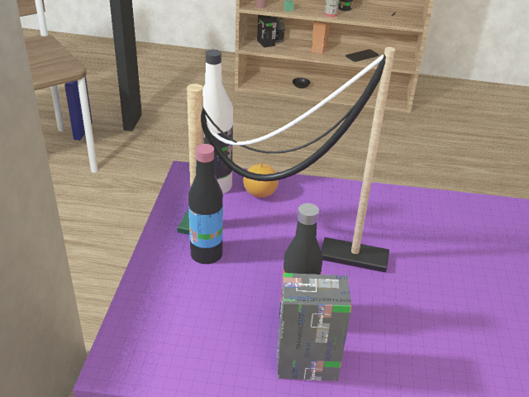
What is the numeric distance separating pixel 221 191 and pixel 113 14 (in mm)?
1758

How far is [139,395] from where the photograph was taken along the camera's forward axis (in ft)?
3.051

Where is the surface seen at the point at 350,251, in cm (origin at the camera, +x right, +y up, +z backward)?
(15.9, -9.8, -118.0)

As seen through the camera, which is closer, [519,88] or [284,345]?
[284,345]

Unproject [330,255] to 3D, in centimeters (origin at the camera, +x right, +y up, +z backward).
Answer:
(12.1, -10.4, -116.9)

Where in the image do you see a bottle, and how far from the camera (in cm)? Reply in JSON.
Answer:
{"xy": [206, 209], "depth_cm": 108.0}

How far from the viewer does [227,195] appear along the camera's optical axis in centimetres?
132.5

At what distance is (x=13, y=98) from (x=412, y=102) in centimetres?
237.8

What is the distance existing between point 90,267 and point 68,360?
502 millimetres

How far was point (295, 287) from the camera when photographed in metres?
0.888

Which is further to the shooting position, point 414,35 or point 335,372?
point 414,35

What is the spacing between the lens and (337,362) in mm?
938

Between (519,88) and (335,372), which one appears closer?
(335,372)

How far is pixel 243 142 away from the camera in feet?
3.594

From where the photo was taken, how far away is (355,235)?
3.769ft

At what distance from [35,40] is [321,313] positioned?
213.8cm

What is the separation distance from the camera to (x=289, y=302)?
86.5cm

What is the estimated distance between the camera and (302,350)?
3.026ft
